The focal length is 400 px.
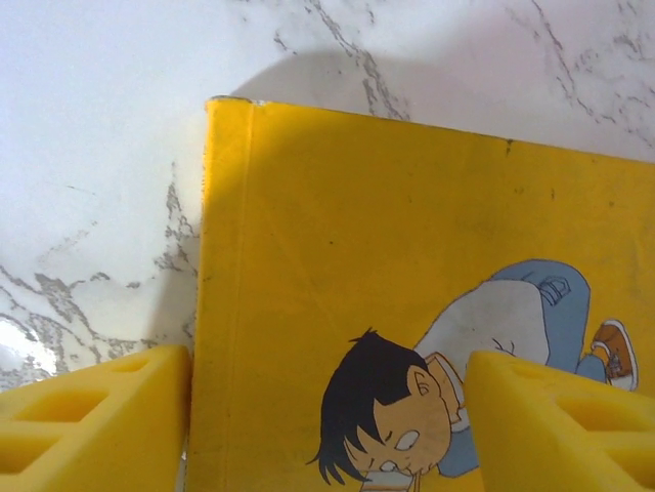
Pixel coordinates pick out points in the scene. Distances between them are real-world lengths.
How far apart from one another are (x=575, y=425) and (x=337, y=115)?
0.067m

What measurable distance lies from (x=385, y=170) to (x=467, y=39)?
0.050m

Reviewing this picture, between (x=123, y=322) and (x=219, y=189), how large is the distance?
0.037 metres

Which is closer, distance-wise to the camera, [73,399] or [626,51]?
[73,399]

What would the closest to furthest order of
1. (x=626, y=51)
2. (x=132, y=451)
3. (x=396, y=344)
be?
(x=132, y=451)
(x=396, y=344)
(x=626, y=51)

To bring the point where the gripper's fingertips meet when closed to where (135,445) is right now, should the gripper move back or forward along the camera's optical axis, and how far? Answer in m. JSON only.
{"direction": "back", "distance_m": 0.027}

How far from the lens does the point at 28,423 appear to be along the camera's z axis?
2.37 inches

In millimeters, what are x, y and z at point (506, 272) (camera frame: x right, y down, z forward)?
(43, 7, 96)

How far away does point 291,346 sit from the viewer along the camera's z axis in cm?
8.3

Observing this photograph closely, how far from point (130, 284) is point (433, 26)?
96mm

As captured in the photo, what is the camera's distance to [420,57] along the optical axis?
0.330 ft

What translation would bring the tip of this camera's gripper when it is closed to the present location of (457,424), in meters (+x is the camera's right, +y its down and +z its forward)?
(0.031, 0.014, 0.001)

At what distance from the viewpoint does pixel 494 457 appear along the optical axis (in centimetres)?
8.0

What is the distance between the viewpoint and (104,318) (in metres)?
0.085

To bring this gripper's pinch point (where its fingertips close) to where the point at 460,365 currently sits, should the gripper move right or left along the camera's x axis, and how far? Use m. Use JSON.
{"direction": "right", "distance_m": 0.031}

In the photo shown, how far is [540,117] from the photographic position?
0.372 feet

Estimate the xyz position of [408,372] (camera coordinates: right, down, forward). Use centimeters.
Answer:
(1.9, 2.9, 9.1)

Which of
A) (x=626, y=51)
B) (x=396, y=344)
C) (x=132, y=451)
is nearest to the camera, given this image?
(x=132, y=451)

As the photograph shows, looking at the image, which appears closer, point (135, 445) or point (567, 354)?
point (135, 445)

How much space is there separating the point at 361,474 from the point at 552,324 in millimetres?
60

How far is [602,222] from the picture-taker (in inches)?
4.02

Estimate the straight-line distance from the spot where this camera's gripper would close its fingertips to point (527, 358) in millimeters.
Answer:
51

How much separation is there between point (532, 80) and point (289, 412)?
0.108 m

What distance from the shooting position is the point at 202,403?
0.080 meters

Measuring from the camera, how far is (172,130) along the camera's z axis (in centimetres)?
8.5

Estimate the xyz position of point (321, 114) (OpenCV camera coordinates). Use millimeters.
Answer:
(-1, -26, 79)
